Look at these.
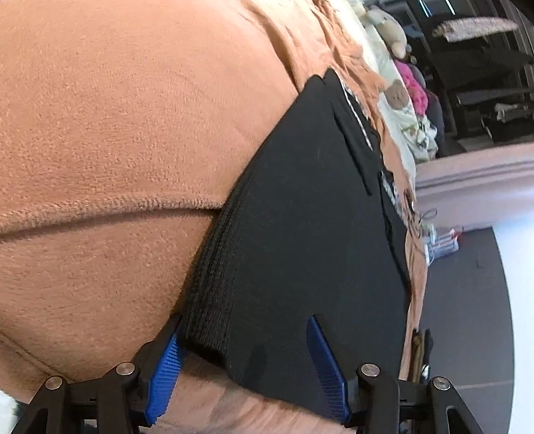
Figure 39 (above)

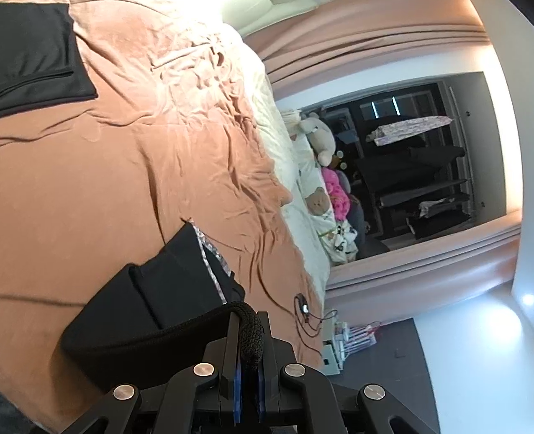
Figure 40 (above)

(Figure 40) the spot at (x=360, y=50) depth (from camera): 131.9 cm
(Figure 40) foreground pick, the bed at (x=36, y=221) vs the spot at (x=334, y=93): the bed at (x=36, y=221)
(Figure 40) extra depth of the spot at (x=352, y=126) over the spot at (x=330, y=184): 29.4 cm
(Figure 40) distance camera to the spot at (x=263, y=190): 97.0 cm
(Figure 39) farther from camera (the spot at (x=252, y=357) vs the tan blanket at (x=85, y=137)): the spot at (x=252, y=357)
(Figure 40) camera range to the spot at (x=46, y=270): 19.8 cm
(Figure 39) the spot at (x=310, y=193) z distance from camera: 24.1 cm
